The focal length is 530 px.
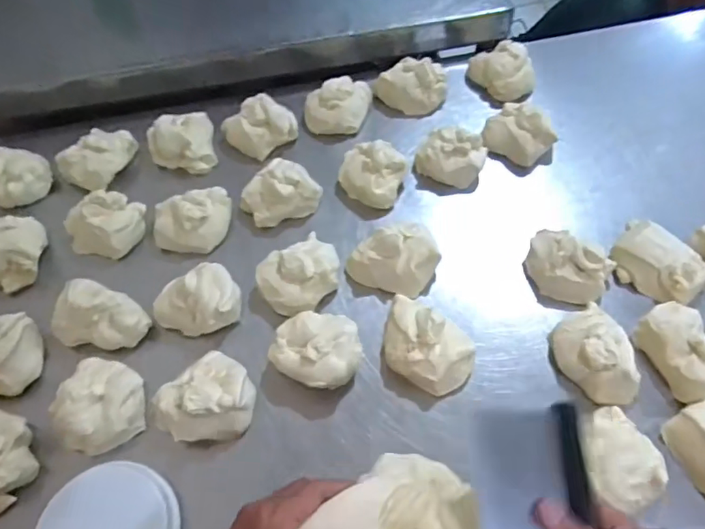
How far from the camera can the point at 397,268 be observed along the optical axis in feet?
2.280

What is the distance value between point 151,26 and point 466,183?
795 mm

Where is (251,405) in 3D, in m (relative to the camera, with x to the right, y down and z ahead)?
(-0.117, 0.164, 0.621)

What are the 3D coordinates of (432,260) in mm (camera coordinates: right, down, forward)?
(104, -5, 695)

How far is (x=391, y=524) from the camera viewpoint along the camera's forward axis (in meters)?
0.402

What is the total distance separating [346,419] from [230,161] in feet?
1.555

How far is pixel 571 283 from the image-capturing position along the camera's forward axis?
0.675m

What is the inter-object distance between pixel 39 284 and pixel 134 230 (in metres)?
0.155

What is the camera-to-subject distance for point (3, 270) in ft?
2.370

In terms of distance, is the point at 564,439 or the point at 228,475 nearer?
the point at 564,439

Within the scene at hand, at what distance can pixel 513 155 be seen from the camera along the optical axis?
81.6 centimetres

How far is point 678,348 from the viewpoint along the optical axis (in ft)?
2.006

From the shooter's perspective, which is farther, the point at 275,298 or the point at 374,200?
the point at 374,200

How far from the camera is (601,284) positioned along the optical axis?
0.673m

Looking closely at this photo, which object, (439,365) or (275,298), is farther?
(275,298)

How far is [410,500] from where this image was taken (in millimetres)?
409

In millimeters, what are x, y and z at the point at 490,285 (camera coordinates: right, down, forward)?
(188, 29, 727)

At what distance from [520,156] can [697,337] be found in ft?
1.135

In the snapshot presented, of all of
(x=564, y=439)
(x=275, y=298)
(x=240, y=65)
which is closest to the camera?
(x=564, y=439)

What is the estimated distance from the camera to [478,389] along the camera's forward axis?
645 mm

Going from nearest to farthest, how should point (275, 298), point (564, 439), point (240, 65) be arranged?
point (564, 439) → point (275, 298) → point (240, 65)

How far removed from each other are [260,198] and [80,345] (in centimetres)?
30.8

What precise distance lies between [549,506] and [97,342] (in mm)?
547
